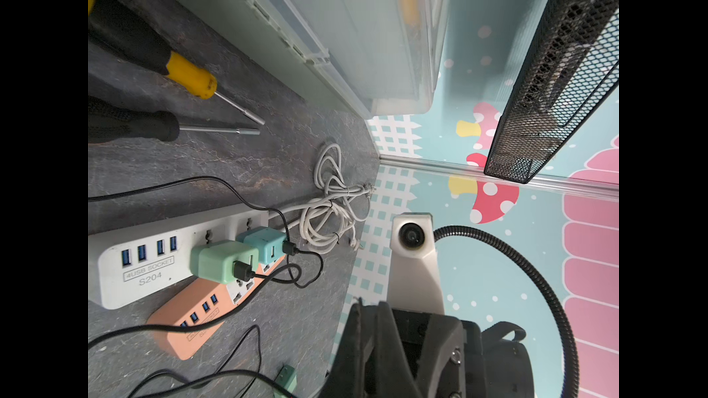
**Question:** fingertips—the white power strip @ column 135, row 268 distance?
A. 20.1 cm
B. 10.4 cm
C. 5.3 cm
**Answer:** A

